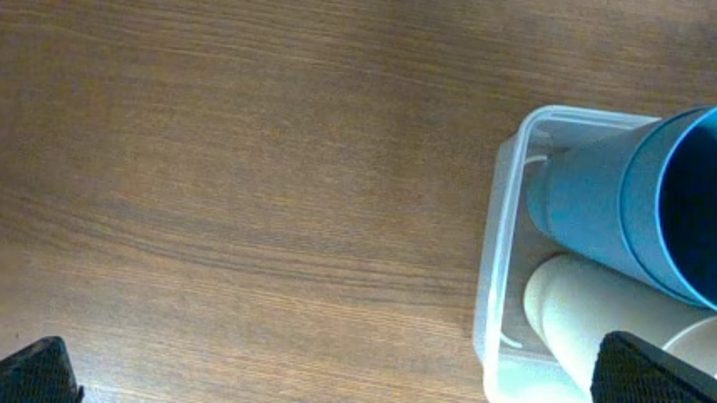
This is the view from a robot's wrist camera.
Relative to the camera, the spot at (126, 348) sits at a depth of 420 millimeters.
From where the picture was taken, the spot at (131, 117) is about 418 millimeters away.
Of the spot at (497, 325) and the spot at (395, 47), the one in front from the camera's view is the spot at (497, 325).
